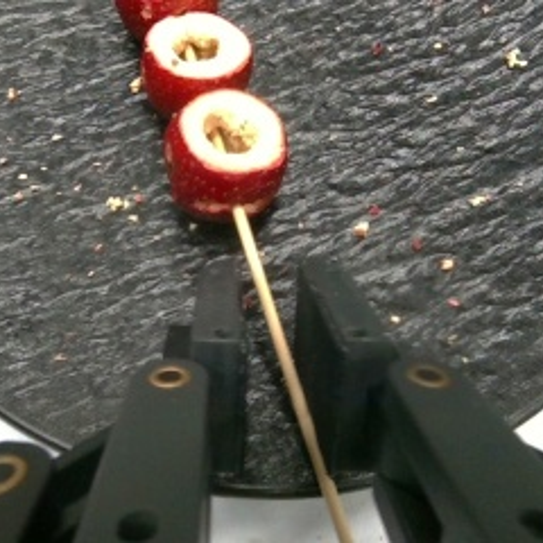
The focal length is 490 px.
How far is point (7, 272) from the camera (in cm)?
11.6
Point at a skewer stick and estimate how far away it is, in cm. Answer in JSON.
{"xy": [292, 381], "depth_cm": 8.7}
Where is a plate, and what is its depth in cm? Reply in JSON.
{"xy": [492, 152], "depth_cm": 13.1}
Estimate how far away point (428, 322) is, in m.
0.113
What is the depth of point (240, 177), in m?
0.110
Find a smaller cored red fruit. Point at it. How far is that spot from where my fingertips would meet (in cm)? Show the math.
Where the fingertips would meet: at (259, 304), depth: about 11.4 cm
Smaller cored red fruit: at (225, 136), depth: about 11.7 cm
Ahead = object depth - fingertip depth = 11.7 - 11.4 = 0.3 cm
Right of the fingertips: about -0.8 cm
Down from the fingertips: about -4.0 cm
Straight-line distance = sqrt(ahead^2 + right^2 + down^2) = sqrt(0.3^2 + (-0.8)^2 + (-4.0)^2) = 4.1 cm
